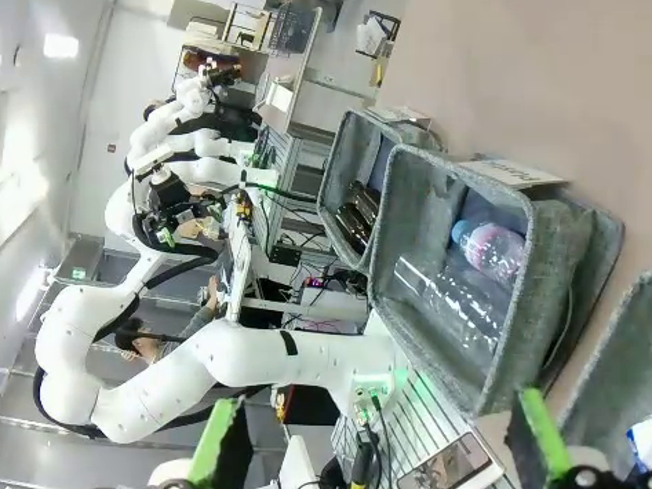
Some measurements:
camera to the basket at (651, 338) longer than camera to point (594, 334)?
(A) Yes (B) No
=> B
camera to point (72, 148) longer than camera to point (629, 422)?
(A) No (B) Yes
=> B
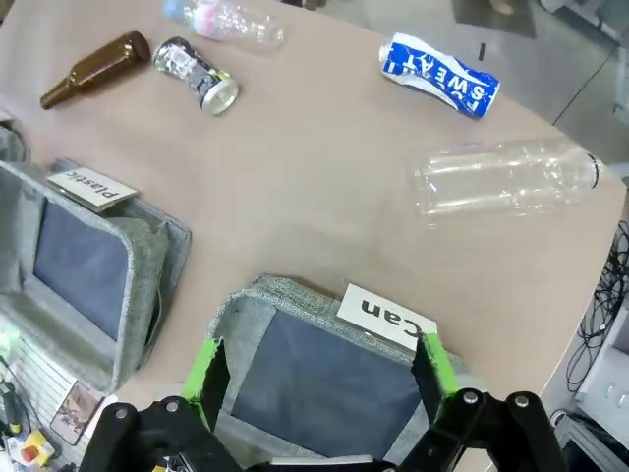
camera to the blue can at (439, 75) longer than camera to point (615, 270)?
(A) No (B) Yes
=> A
